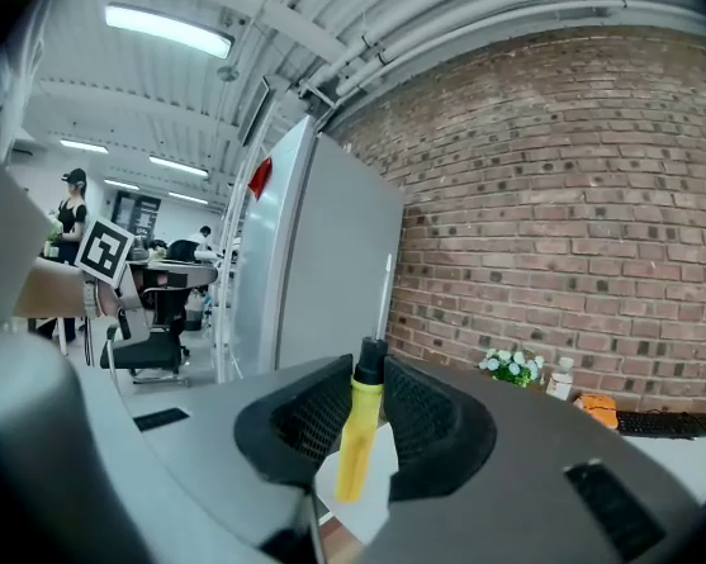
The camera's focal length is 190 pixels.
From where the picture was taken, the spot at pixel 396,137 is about nine hundred seventy-two millimetres away.
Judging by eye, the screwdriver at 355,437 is one hundred nine millimetres from the camera.
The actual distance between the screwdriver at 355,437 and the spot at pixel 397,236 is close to eight hundred three millimetres.
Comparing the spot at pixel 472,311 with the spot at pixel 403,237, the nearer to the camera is the spot at pixel 472,311.
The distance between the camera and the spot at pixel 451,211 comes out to seven hundred eleven millimetres.
